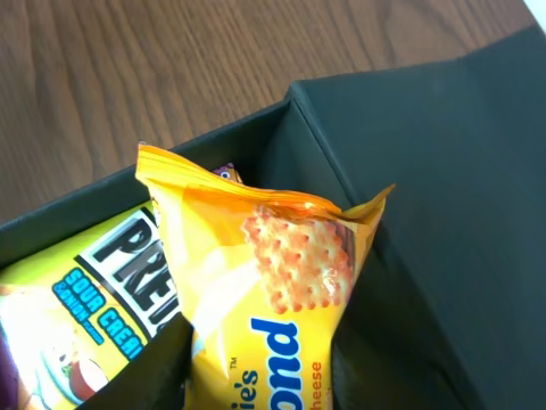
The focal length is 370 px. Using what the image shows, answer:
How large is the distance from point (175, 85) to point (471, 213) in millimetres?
182

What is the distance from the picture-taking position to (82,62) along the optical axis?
0.216m

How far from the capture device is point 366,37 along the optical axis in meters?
0.261

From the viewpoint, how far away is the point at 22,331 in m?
0.152

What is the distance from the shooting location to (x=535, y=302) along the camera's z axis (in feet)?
0.642

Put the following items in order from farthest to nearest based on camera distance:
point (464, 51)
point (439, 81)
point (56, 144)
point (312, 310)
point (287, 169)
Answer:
point (464, 51), point (439, 81), point (56, 144), point (287, 169), point (312, 310)

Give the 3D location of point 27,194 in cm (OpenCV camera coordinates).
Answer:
(-13.6, -0.6, 19.6)

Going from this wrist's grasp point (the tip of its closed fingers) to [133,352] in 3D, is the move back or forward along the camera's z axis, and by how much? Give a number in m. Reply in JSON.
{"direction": "forward", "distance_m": 0.063}

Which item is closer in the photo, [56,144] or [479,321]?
[479,321]

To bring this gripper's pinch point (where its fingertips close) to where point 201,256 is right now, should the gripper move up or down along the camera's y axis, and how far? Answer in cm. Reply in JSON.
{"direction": "up", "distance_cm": 2.4}

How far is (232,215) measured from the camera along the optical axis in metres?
0.078

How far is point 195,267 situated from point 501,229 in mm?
190

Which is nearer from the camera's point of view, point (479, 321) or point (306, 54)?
point (479, 321)

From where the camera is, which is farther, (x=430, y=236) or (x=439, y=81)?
(x=439, y=81)

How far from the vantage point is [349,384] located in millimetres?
63

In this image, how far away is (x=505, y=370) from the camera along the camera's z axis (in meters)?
0.158

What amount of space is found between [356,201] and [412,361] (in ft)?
0.222

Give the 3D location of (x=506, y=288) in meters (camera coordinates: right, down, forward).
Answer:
(0.112, 0.040, 0.184)

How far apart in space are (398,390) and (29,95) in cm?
23.8

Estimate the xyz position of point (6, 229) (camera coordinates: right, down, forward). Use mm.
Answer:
(-92, 8, 120)

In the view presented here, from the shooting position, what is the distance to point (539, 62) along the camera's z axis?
11.36 inches

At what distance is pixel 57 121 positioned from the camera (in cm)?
20.7

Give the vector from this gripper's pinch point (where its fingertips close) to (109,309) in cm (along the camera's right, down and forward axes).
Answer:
(-6.7, 1.2, 6.6)

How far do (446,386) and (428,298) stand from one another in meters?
0.032

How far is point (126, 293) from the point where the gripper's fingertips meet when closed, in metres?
0.092

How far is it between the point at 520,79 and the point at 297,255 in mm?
291

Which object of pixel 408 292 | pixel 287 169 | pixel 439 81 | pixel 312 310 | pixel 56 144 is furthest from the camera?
pixel 439 81
